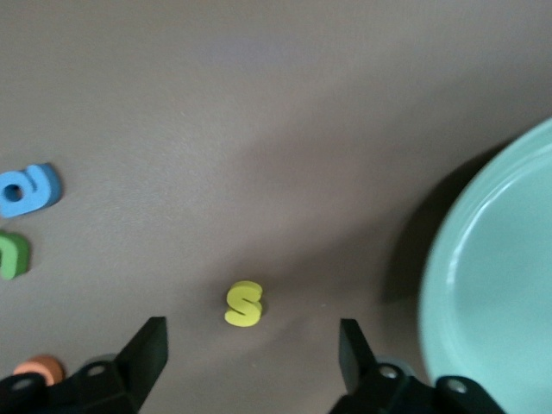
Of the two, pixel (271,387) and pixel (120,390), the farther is pixel (271,387).
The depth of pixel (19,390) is 3.8 in.
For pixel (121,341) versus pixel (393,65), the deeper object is pixel (121,341).
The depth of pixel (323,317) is 7.7 in.
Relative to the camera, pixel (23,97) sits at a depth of 7.2 in.
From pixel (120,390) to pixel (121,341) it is 4.6 in.
